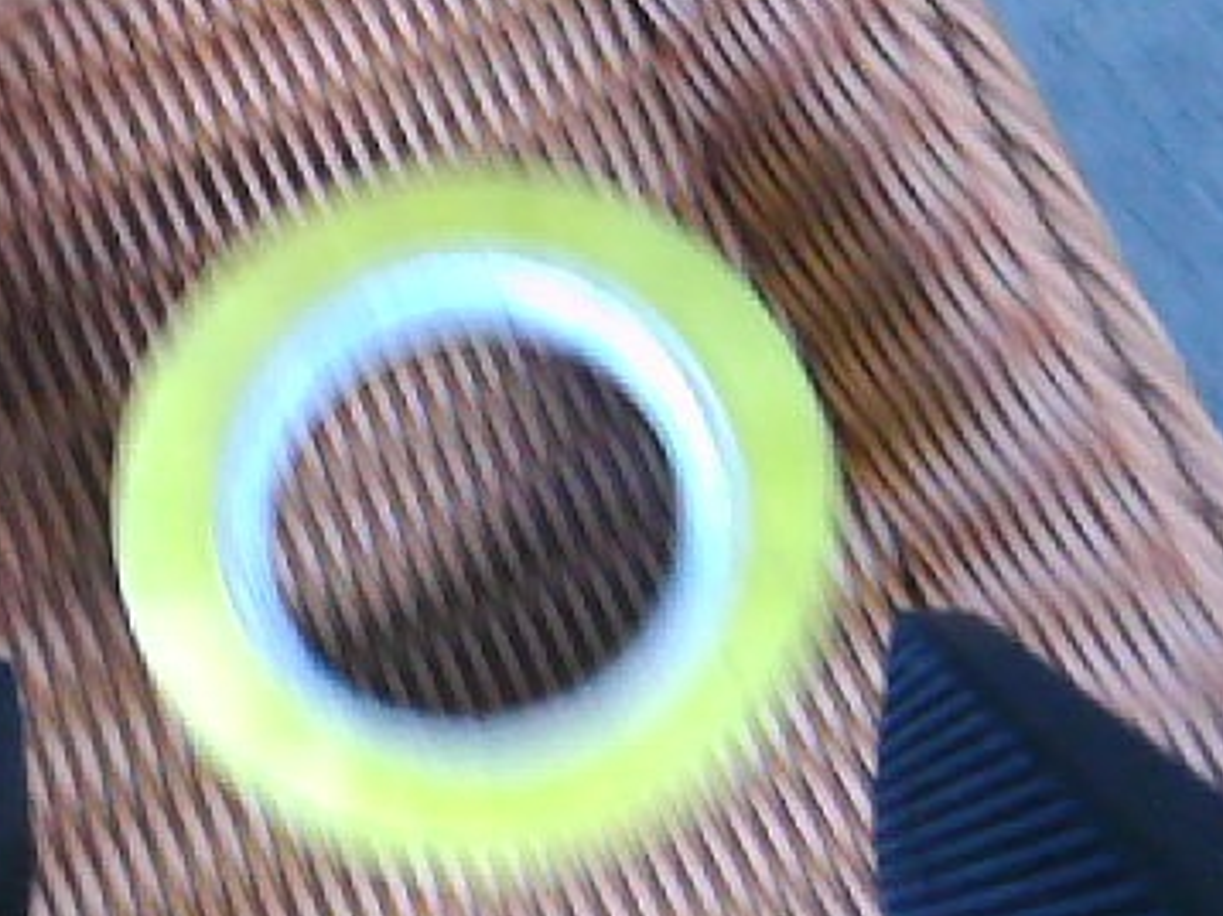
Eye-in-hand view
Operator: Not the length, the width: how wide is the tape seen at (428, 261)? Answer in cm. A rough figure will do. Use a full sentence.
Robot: Width-wise, the tape seen at (428, 261) comes in at 12 cm.
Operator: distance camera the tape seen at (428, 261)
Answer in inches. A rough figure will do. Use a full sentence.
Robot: Looking through the camera, the tape seen at (428, 261) is about 11 in away.
